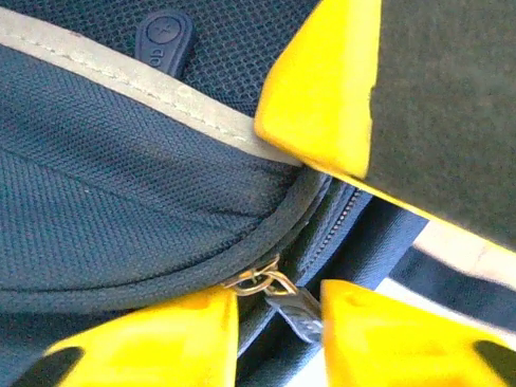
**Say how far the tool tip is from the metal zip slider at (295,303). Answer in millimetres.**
It measures 6 millimetres.

